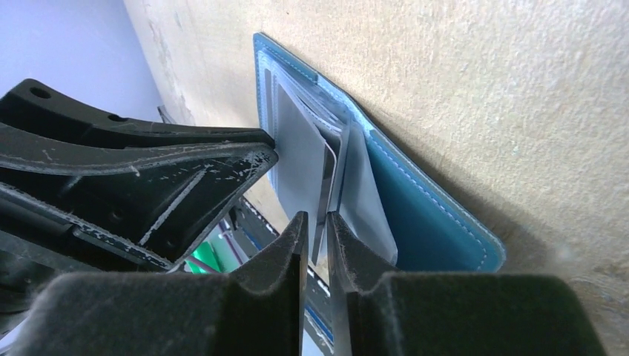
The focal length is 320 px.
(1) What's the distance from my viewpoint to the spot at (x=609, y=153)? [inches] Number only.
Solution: 2.6
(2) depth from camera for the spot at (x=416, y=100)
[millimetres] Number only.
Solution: 102
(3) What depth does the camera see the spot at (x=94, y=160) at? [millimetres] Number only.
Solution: 134
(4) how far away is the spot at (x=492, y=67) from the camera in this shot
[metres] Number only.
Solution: 0.079
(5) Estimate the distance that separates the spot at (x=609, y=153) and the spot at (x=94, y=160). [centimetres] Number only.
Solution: 17.0
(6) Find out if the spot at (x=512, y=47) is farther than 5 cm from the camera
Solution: yep
